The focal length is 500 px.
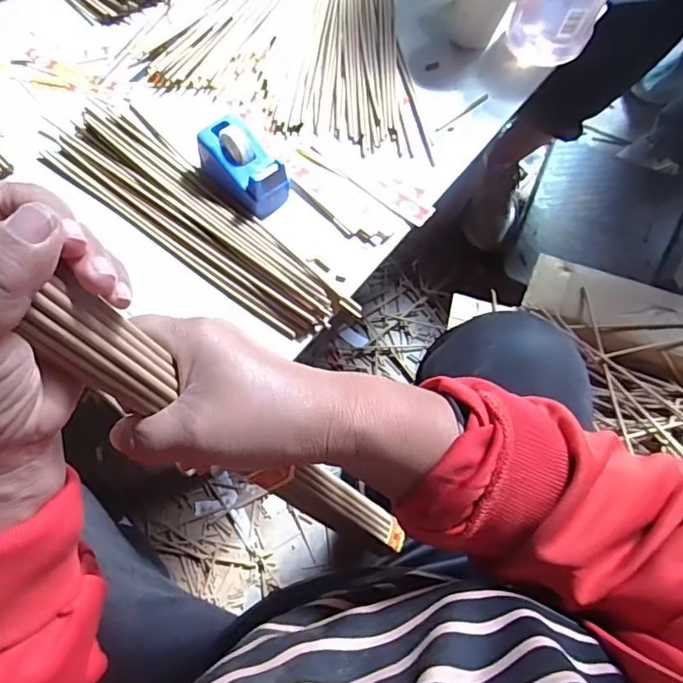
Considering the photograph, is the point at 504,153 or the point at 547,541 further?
the point at 504,153

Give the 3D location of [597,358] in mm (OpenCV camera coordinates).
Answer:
(326, 20, 718)

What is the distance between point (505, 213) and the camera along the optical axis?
1016 millimetres

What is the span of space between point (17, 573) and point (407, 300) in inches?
33.78

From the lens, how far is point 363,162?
1.819ft

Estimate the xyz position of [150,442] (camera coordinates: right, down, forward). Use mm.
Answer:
(-82, 43, 208)

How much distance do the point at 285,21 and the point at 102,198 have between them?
0.344m

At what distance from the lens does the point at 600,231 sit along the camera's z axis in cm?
99.5

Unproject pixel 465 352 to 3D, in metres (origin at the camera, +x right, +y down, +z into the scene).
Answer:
(0.117, 0.009, 0.520)

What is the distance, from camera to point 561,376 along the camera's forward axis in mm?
469

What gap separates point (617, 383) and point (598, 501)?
0.510 m

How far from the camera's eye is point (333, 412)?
23.0 centimetres

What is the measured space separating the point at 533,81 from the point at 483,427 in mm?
559

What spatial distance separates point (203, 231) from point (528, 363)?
1.065 feet

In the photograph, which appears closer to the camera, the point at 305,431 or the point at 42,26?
the point at 305,431

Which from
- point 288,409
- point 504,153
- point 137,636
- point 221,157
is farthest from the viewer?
point 504,153

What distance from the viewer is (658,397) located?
0.731m

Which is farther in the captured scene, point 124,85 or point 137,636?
point 124,85

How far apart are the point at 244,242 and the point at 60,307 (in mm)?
330

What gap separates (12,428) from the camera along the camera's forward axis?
0.165 metres

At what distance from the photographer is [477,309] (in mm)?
756

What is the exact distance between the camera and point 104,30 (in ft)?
1.961

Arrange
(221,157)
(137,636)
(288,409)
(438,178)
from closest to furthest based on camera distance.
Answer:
(288,409) < (137,636) < (221,157) < (438,178)
